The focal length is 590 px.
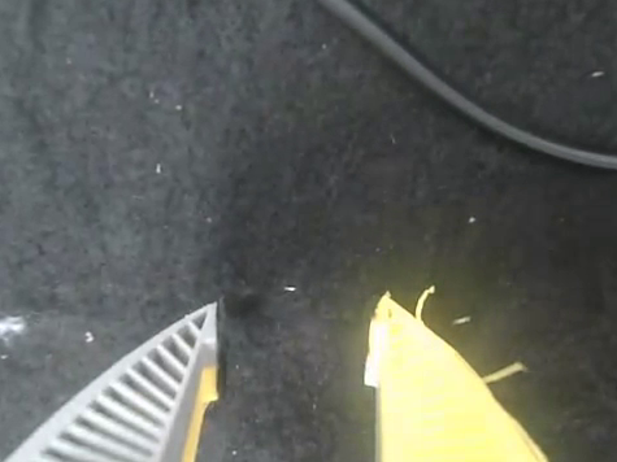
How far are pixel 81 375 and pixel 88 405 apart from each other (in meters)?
0.05

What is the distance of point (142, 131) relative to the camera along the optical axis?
0.11 m

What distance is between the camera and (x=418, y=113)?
116 millimetres

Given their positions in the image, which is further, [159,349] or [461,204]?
[461,204]

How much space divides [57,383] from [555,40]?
0.12 m

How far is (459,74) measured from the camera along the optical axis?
0.11m

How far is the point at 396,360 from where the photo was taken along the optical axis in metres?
0.11

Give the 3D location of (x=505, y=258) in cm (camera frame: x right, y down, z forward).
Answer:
(4.2, 0.6, 12.7)

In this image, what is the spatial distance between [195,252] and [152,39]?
0.139 feet

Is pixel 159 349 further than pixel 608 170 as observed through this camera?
No

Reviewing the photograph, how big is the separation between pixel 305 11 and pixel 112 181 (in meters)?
0.05

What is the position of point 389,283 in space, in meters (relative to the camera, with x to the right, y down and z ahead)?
(0.017, 0.011, 0.127)

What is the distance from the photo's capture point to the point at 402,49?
0.367ft

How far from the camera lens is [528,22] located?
11.2 centimetres

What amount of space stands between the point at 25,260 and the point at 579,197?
11.5 centimetres

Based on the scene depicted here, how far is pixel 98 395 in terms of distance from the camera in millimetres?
88

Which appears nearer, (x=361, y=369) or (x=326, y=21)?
(x=326, y=21)

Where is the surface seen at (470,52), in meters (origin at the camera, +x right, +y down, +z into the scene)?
(0.030, -0.033, 0.113)

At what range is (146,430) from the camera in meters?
0.08

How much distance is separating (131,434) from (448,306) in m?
0.07

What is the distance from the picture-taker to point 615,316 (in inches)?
5.24
